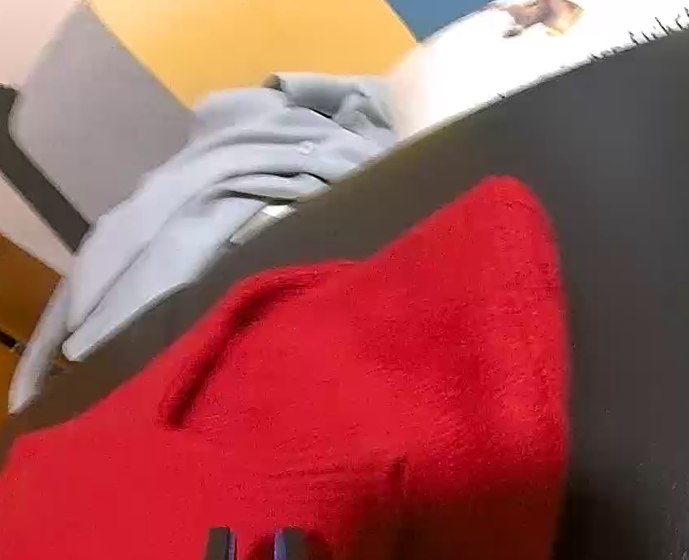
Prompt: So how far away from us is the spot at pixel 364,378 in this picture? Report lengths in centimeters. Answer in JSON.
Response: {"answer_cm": 16}

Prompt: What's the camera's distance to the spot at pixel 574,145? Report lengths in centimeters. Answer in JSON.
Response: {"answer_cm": 21}

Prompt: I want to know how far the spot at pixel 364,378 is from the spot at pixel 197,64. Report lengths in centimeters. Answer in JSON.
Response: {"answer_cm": 78}

